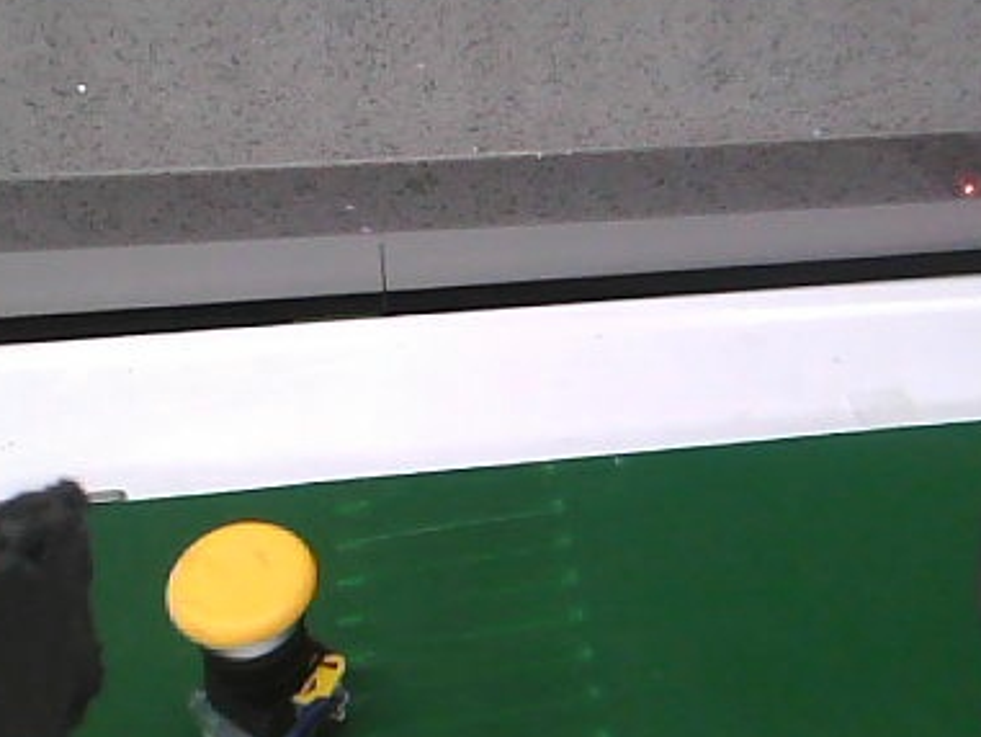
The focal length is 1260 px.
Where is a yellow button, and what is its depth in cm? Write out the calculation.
Position in the image: (240, 588)
Edge pixels: (168, 584), (315, 584)
Apparent size = 315 − 168 = 147 px
Real size ≈ 3.8 cm
Depth = focal length × real size ÷ apparent size = 1260 × 3.8 ÷ 147 = 32.6 cm
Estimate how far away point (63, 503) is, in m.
0.096
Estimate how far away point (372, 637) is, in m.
0.403
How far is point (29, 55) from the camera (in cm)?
62.1
